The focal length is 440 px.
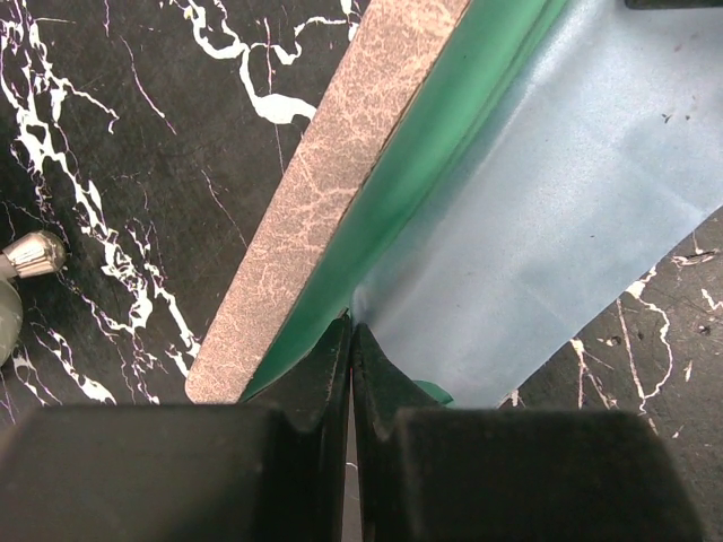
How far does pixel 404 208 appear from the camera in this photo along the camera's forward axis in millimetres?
140

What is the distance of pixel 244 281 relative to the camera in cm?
10.2

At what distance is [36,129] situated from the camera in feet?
0.822

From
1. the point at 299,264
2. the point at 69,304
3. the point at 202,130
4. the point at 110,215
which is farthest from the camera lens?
the point at 69,304

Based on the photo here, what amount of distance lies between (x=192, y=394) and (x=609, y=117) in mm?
141

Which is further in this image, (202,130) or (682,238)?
(202,130)

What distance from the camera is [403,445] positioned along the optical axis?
0.105 feet

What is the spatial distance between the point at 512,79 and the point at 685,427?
127mm

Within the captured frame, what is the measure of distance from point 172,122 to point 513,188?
0.159m

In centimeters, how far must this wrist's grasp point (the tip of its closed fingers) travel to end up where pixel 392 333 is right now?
1.8

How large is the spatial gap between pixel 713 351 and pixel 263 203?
0.173 meters

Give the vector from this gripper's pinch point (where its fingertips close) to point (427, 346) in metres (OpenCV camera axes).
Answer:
(0.029, 0.007, 0.012)

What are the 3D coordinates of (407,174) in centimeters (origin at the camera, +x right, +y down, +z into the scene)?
(1.6, -3.0, 13.3)

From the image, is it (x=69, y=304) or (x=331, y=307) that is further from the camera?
(x=69, y=304)

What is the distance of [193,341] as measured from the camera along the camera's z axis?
23.4 centimetres

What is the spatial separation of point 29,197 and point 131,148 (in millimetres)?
97

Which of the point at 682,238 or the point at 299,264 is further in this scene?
the point at 682,238

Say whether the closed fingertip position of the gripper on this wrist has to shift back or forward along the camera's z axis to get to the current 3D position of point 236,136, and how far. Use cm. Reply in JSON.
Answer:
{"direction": "forward", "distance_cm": 4.5}

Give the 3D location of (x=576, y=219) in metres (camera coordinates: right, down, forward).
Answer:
(0.070, -0.017, 0.138)

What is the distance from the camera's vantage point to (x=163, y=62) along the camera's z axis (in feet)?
0.665

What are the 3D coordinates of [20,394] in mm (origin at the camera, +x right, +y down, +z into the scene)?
(-247, 90, 325)

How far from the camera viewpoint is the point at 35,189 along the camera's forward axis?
26.3 cm

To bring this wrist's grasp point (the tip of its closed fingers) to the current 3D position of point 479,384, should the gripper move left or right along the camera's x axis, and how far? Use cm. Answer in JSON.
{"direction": "right", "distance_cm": 4.9}

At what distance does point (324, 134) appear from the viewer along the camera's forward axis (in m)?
0.085

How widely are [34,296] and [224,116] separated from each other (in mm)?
199

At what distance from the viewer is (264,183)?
19.4 cm

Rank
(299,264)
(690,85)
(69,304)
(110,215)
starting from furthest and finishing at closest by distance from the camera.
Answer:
(69,304) > (110,215) > (690,85) > (299,264)
